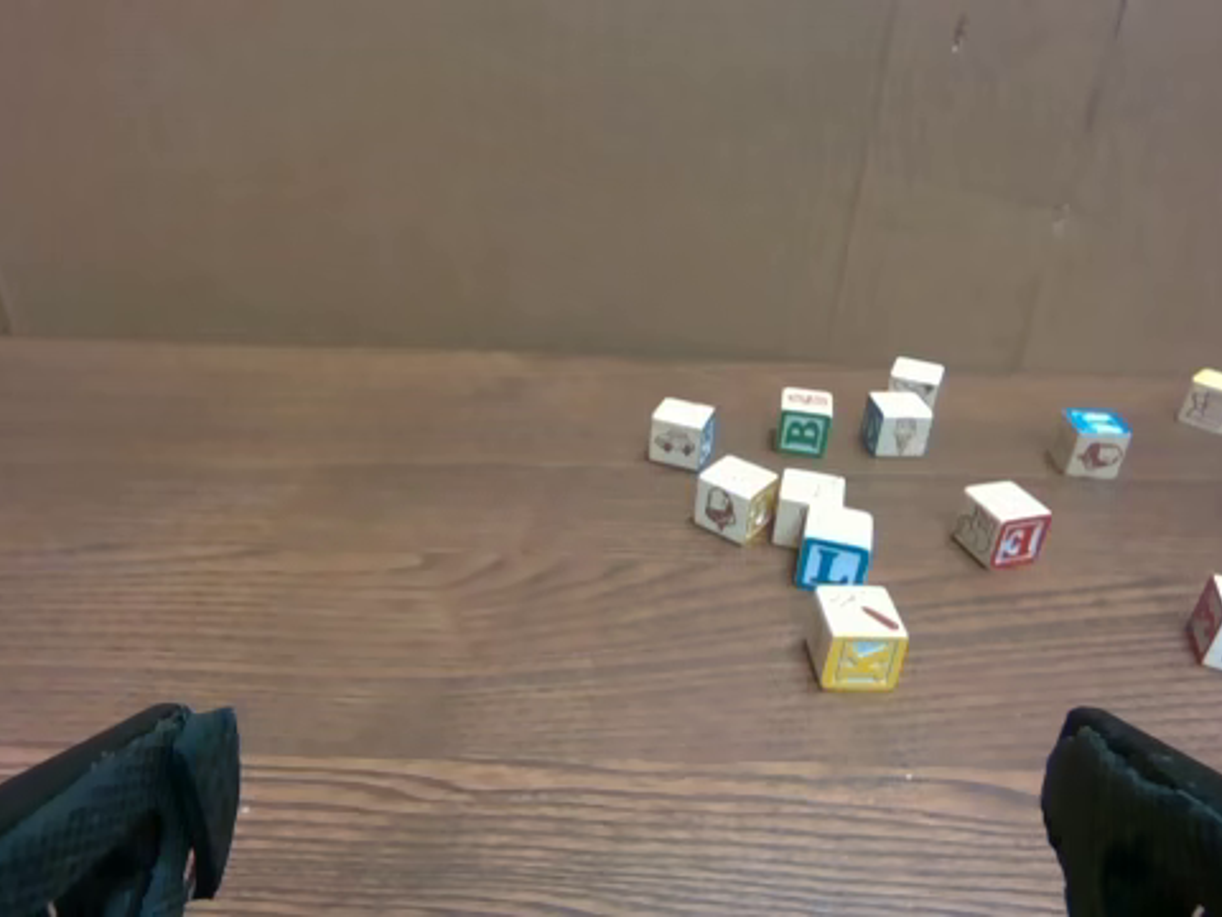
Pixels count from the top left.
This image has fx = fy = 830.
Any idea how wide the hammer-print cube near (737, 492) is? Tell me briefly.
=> Just about 38 millimetres.
